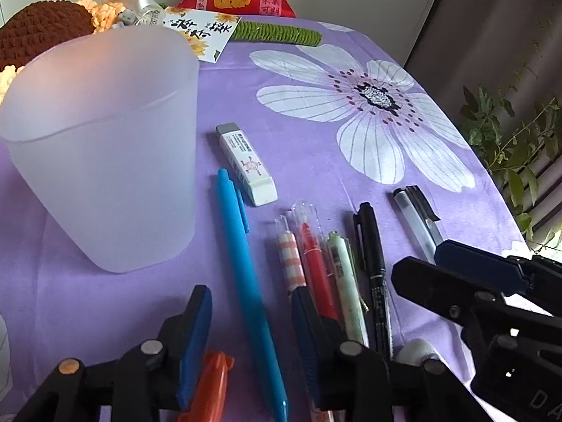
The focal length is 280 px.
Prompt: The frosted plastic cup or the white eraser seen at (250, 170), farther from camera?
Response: The white eraser.

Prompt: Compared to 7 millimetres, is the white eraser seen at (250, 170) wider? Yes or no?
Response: Yes.

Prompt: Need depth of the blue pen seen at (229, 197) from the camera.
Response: ~158 millimetres.

